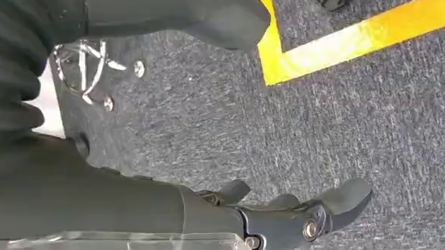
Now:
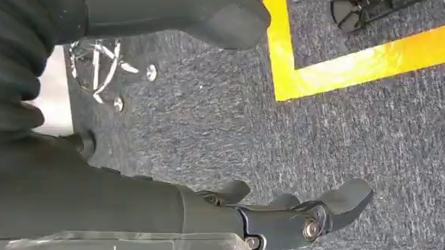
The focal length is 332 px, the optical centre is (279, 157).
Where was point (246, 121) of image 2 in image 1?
[238, 108]
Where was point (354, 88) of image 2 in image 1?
[342, 65]
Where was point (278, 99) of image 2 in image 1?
[268, 83]
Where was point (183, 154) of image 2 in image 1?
[178, 147]
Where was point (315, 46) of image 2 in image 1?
[301, 27]
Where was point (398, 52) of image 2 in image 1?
[383, 25]
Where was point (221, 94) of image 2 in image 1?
[211, 84]
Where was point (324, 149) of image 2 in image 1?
[317, 129]
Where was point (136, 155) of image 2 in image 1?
[130, 154]
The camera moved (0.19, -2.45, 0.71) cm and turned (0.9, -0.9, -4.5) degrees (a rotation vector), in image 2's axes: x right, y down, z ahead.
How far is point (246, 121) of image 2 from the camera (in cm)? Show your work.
In image 1: (238, 108)
Lens distortion: small
With the camera's turn undone = (238, 108) rotated by (-0.9, 0.9, 4.5) degrees = (247, 111)
Disparity in y = 111 − 121 = -10 px
Pixels from centre = 111 − 157 = -46 px
Depth = (focal length × move down − pixels from centre × move ahead) ÷ disparity = (332 × (-2.45) − (-46) × 0.71) ÷ (-10) = (-813.4 − (-32.66)) ÷ (-10) = -780.74 ÷ (-10) = 78.1 cm
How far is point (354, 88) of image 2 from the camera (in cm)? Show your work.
In image 1: (342, 65)
Lens distortion: small
With the camera's turn undone = (342, 65) rotated by (-0.9, 0.9, 4.5) degrees = (354, 76)
Disparity in y = 76 − 88 = -12 px
Pixels from centre = 76 − 157 = -81 px
Depth = (focal length × move down − pixels from centre × move ahead) ÷ disparity = (332 × (-2.45) − (-81) × 0.71) ÷ (-12) = (-813.4 − (-57.51)) ÷ (-12) = -755.89 ÷ (-12) = 63.0 cm
